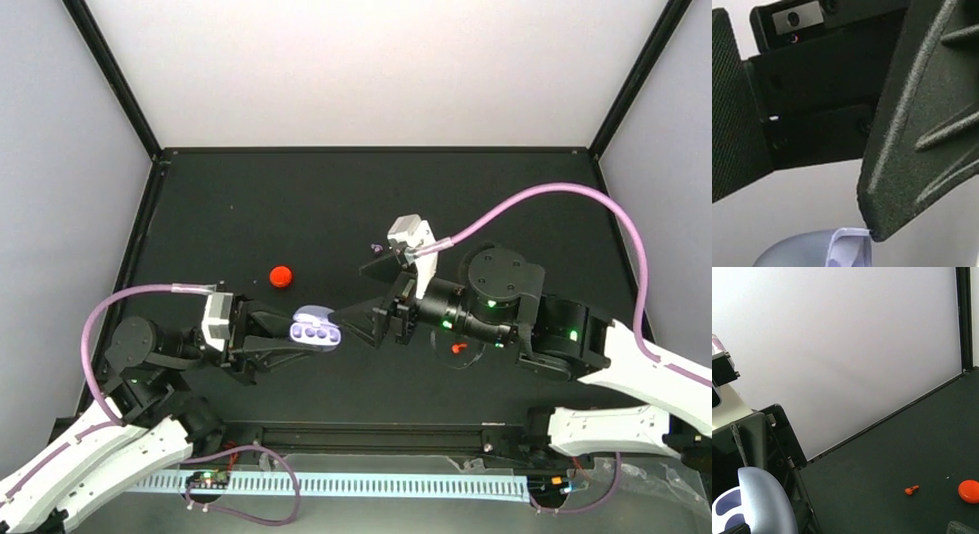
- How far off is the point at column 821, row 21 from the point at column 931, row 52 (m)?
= 0.091
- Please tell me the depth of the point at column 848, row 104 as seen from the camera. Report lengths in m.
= 0.207
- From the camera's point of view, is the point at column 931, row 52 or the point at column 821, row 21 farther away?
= point at column 821, row 21
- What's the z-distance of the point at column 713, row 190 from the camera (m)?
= 0.198
